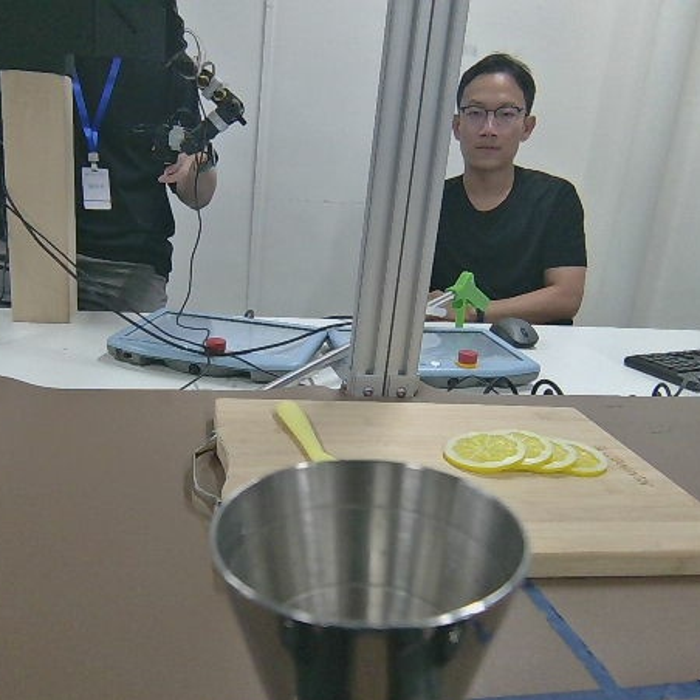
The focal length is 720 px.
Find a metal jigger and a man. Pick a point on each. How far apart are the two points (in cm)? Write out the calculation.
Metal jigger: pixel (372, 573), depth ≈ 16.2 cm
Man: pixel (510, 228), depth ≈ 175.5 cm
Offset in the image plane ≈ 64.0 cm
Depth offset = 175.5 - 16.2 = 159.3 cm
Total distance = √(offset in the image plane² + depth offset²) = √(64.0² + 159.3²) = 171.7 cm
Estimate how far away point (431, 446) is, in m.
0.545
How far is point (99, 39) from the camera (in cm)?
108.9
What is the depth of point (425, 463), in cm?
51.7
